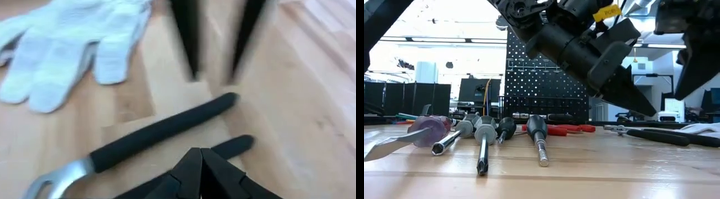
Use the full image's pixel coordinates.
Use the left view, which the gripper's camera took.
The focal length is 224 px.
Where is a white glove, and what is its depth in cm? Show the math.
Position in the image: (60, 49)
Endpoints: (5, 75), (151, 12)
Size in pixels = sqrt((151 - 5)^2 + (75 - 12)^2) = 159 px
Real size: about 14.5 cm
Depth = focal length * real size / size in pixels = 224 * 14.5 / 159 = 20.4 cm
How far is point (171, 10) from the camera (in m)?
0.09
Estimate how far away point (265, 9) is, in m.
0.08
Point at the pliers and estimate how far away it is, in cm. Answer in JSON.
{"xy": [164, 132], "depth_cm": 15.1}
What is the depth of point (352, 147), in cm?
14.7
